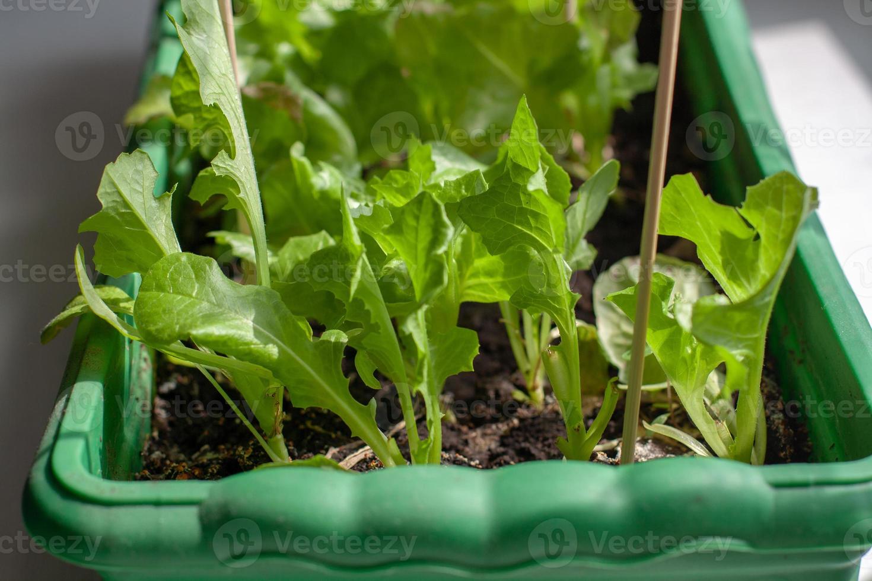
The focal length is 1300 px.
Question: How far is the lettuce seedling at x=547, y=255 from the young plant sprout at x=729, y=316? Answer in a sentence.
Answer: The estimated distance from the young plant sprout at x=729, y=316 to the lettuce seedling at x=547, y=255 is 2.4 in.

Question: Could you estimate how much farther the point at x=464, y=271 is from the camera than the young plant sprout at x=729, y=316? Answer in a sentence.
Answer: The point at x=464, y=271 sits deeper in the scene than the young plant sprout at x=729, y=316, by 2.4 in.

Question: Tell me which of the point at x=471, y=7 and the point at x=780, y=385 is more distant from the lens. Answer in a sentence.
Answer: In terms of distance to the camera, between the point at x=471, y=7 and the point at x=780, y=385 the larger belongs to the point at x=471, y=7.

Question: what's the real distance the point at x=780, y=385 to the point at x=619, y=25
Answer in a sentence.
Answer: The estimated distance from the point at x=619, y=25 to the point at x=780, y=385 is 7.1 in.

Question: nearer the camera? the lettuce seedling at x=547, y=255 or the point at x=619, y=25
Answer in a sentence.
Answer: In this photo, of the lettuce seedling at x=547, y=255 and the point at x=619, y=25, the one closer to the camera is the lettuce seedling at x=547, y=255.

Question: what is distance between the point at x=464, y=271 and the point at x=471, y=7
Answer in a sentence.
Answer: A string stretched from the point at x=464, y=271 to the point at x=471, y=7 would measure 5.8 in.

